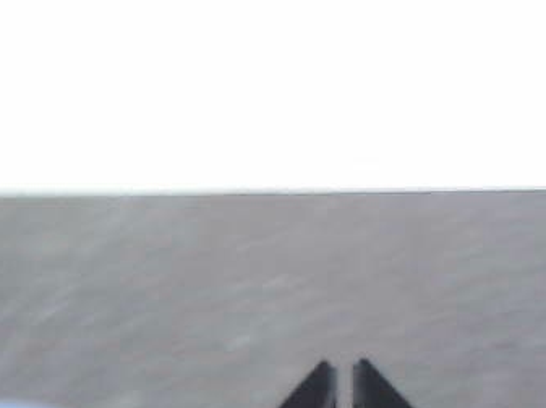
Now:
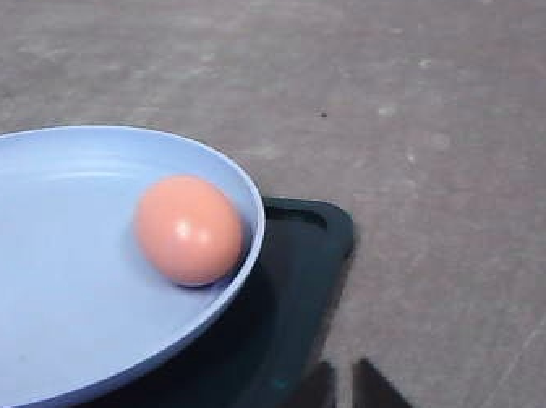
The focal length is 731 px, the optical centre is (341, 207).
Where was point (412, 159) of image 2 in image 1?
[262, 398]
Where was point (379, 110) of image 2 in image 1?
[232, 343]
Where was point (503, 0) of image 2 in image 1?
[339, 208]
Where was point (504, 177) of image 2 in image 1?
out of view
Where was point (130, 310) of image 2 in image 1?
out of view
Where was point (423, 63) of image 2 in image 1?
[271, 285]
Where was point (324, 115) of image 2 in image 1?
[181, 353]
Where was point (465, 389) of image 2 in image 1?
out of view
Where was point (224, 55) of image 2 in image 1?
[80, 288]
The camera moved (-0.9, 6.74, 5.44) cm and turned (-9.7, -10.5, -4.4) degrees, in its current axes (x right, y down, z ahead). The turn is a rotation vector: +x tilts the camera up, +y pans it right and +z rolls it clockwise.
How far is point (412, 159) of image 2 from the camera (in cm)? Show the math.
Same point in image 1: (262, 398)
Lens distortion: small
Corrected for the turn = (262, 398) rotated by (9.7, 10.5, 4.4) degrees = (388, 268)
Disparity in y = 268 - 159 = 109 px
Pixels from centre = 268 - 207 = 61 px
Depth = (focal length * move down - pixels from centre * move ahead) / disparity = (731 * 6.74 - 61 * 5.44) / 109 = (4926.94 - 331.84) / 109 = 4595.1 / 109 = 42.2 cm
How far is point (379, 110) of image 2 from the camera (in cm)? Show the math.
Same point in image 1: (232, 343)
Lens distortion: small
Corrected for the turn = (232, 343) rotated by (9.7, 10.5, 4.4) degrees = (362, 213)
Disparity in y = 213 - 110 = 103 px
Pixels from centre = 213 - 207 = 6 px
Depth = (focal length * move down - pixels from centre * move ahead) / disparity = (731 * 6.74 - 6 * 5.44) / 103 = (4926.94 - 32.64) / 103 = 4894.3 / 103 = 47.5 cm
